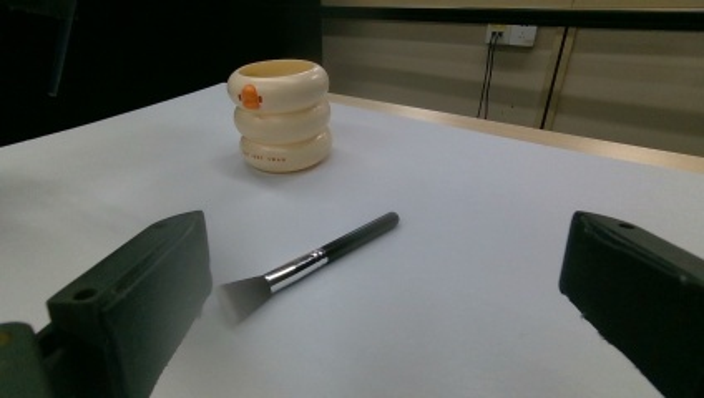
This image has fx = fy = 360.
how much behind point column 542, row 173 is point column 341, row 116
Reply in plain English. That's about 16.1 centimeters.
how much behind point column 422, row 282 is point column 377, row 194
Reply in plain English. That's about 9.6 centimeters.
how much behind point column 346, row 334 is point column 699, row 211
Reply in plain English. That's about 8.4 centimeters.
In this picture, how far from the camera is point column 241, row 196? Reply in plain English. Roughly 34.7 centimeters.
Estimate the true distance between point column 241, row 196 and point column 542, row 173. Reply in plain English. About 29.7 centimeters.
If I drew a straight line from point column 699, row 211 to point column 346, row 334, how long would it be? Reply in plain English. It comes to 30.8 centimeters.
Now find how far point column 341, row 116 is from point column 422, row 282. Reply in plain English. Estimated: 33.4 centimeters.
